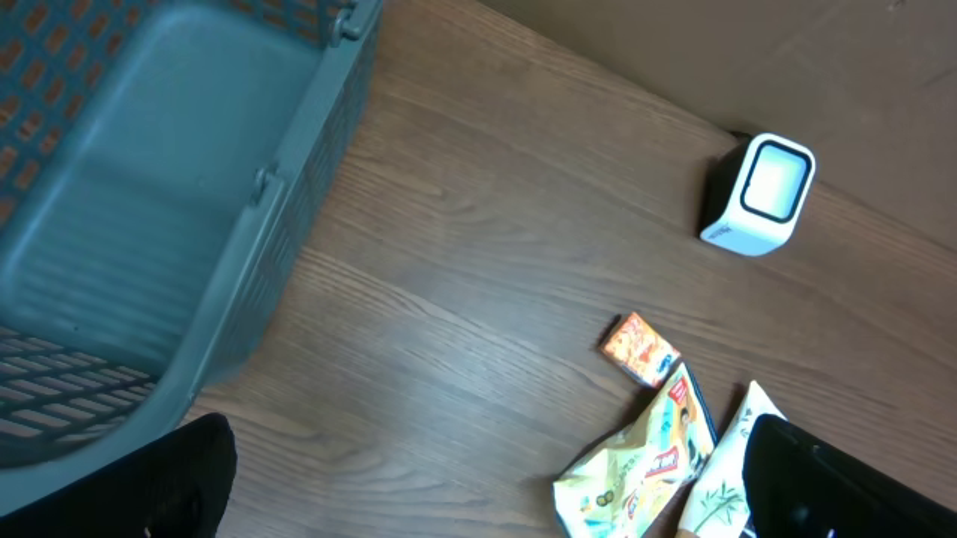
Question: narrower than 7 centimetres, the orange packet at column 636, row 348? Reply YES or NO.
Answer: YES

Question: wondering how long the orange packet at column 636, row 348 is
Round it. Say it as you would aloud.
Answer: Eight centimetres

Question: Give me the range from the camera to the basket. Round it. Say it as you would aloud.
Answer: Forty-eight centimetres

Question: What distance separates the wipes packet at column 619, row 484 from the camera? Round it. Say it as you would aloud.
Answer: Forty-eight centimetres

